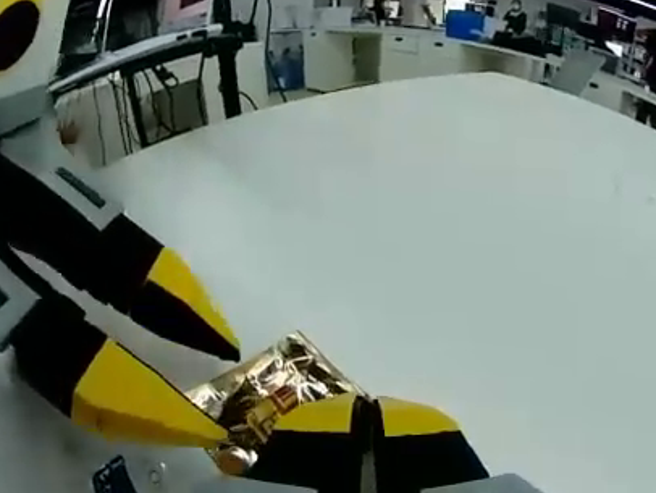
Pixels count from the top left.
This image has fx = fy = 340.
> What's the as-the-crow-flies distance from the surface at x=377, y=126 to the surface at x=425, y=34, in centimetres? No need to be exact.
248
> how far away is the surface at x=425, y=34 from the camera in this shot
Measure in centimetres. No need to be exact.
222
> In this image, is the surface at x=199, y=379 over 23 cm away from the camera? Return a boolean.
False
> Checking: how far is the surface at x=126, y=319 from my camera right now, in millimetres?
166
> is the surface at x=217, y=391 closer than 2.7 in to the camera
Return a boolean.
False
